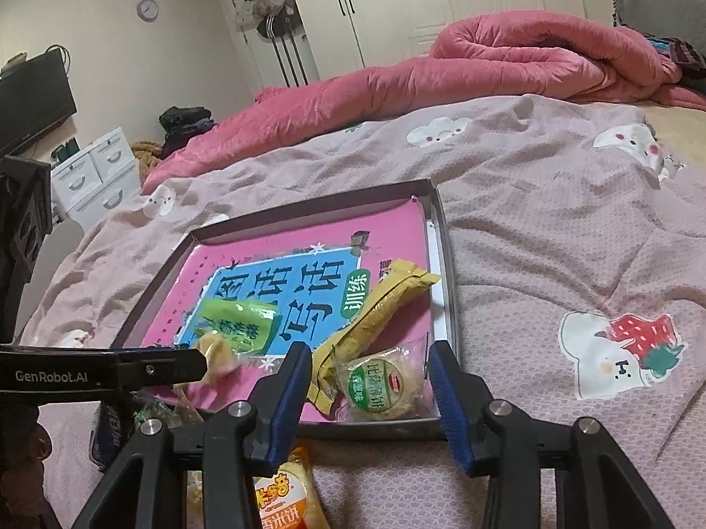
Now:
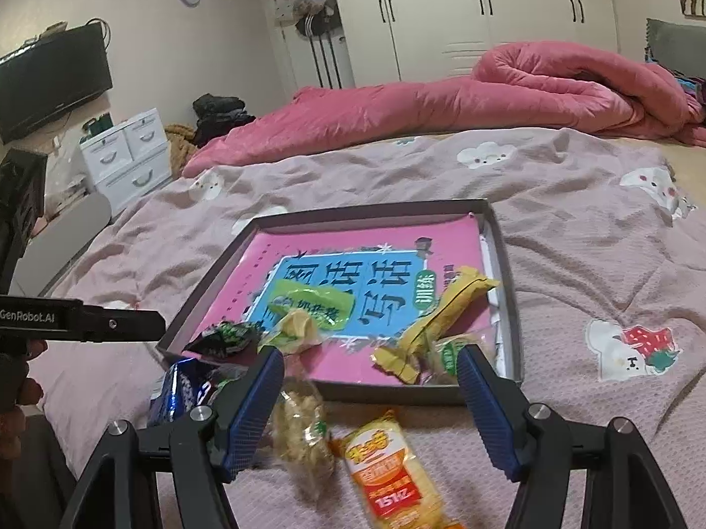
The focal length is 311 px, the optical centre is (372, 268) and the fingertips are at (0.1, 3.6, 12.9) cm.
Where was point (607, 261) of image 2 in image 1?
[583, 236]
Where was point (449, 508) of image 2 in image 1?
out of view
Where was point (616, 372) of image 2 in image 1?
[601, 384]
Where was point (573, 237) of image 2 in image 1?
[538, 211]
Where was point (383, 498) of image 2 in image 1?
out of view
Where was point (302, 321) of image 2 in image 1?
[207, 347]
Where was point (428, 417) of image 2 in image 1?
[346, 455]
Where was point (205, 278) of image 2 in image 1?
[140, 300]
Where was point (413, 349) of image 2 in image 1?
[323, 373]
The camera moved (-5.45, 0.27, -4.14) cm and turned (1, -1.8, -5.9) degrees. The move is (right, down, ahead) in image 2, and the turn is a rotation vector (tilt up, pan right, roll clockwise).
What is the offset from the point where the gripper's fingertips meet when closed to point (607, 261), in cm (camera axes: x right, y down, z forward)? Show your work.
In image 1: (583, 236)
Lens distortion: too large to triangulate
Depth by eye ≈ 24.1 cm
Right of the camera ≈ 23.0 cm
Down from the camera ≈ -0.7 cm
From the fingertips = (right, down, depth) - fingertips = (23.0, -0.7, 24.1) - (0.1, 3.6, 12.9) = (22.9, -4.3, 11.2) cm
Would the fingertips close on that exact spot? no
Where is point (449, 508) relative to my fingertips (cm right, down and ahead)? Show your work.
In image 1: out of view, so can't triangulate
Depth by eye ≈ 13.0 cm
Right of the camera ≈ 4.3 cm
Down from the camera ≈ 13.3 cm
From the fingertips = (right, down, depth) - fingertips = (4.3, 13.3, 13.0) - (0.1, 3.6, 12.9) = (4.2, 9.7, 0.1) cm
Would the fingertips close on that exact spot? no
